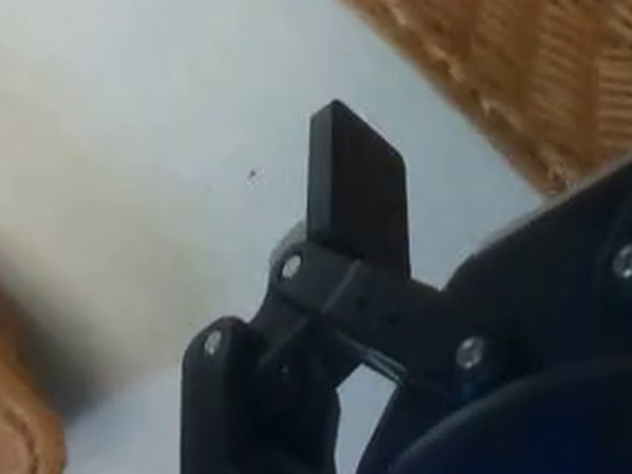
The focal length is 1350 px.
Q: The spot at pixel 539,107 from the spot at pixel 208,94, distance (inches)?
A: 4.8 in
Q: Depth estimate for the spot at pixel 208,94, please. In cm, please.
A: 45.5 cm
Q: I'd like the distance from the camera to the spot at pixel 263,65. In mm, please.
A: 446 mm
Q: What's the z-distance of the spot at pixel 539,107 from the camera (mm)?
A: 384 mm
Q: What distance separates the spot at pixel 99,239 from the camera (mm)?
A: 496 mm
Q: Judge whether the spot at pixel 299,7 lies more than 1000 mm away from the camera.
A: nope
